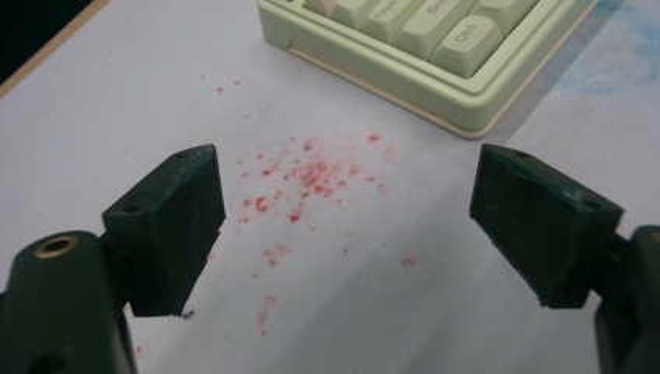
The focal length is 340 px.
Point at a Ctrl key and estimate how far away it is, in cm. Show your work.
Location: (475, 38)
Edges: (450, 31), (484, 61)
Size in pixels = sqrt((484 - 450)**2 + (61 - 31)**2) = 45 px
Physical size ~ 1.7 cm
Distance from the camera = focal length * physical size / size in pixels = 340 * 1.7 / 45 = 12.8 cm
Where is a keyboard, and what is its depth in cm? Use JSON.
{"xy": [447, 56], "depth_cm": 12.6}
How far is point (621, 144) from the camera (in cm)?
11.7
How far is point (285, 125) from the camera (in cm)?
17.6
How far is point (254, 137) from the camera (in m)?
0.180
